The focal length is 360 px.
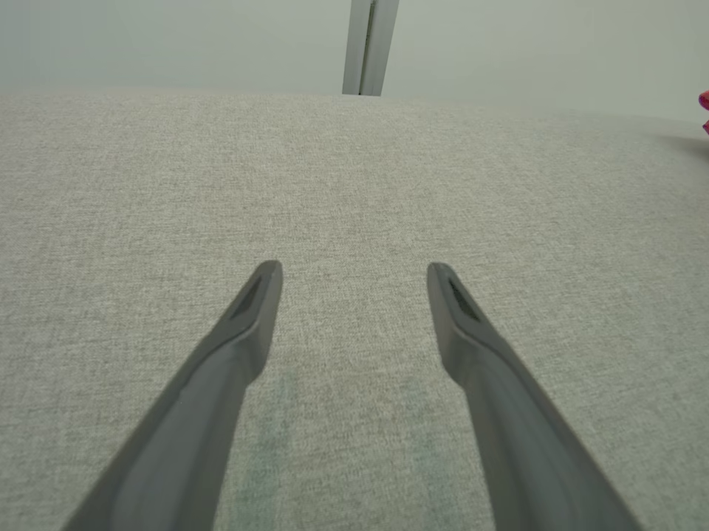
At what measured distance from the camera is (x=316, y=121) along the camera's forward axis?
28.7 cm

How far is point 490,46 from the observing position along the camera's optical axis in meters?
0.643

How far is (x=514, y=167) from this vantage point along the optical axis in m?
0.270

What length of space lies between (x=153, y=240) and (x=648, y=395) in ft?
0.771

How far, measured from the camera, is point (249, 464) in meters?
0.117

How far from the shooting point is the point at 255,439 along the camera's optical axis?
121 millimetres

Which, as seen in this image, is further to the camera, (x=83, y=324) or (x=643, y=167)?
(x=643, y=167)

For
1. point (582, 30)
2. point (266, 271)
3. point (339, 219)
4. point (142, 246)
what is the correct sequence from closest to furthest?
point (266, 271) < point (142, 246) < point (339, 219) < point (582, 30)

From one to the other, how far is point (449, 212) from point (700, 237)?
18.3cm

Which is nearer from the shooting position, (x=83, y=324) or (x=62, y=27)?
(x=83, y=324)

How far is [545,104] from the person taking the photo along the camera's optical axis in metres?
0.747

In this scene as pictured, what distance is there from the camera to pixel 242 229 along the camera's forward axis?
0.184 meters

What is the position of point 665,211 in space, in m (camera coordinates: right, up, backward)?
(0.227, 0.040, -0.258)

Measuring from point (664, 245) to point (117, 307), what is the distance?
0.309 meters

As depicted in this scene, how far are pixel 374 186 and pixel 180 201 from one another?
11.4 centimetres

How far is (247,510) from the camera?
0.109 m

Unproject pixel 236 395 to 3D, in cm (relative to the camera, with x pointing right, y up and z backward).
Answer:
(-2.4, -2.7, -7.5)

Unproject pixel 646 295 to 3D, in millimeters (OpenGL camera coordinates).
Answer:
(158, -16, -194)

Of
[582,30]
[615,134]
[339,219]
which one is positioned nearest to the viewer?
[339,219]

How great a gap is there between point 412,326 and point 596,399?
0.264ft

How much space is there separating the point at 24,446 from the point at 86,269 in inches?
2.93

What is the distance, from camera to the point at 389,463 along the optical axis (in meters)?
0.123

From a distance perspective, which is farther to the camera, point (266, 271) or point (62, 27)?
point (62, 27)
